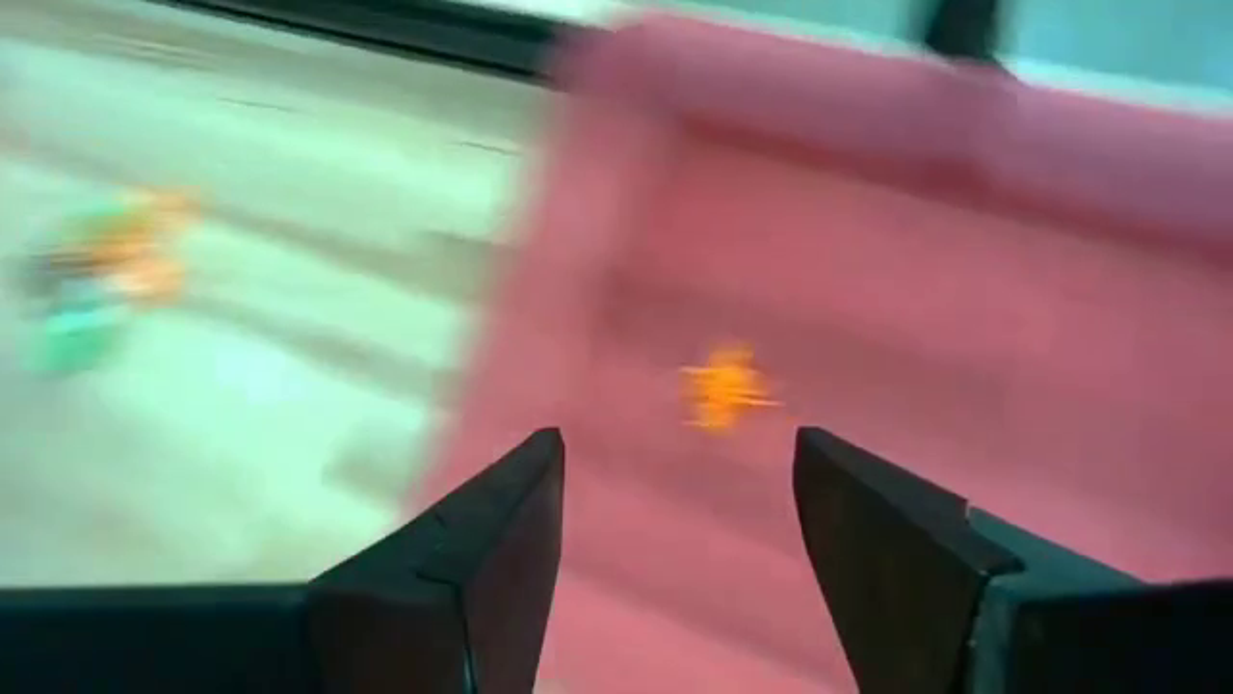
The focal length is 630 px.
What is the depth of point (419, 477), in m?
0.247
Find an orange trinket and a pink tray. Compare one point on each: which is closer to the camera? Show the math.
Orange trinket: at (727, 388), depth ≈ 22.2 cm
Pink tray: at (1079, 251), depth ≈ 19.9 cm
Compare the depths: 19.9 < 22.2
Answer: pink tray
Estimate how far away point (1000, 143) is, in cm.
17.7
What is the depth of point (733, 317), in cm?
22.4
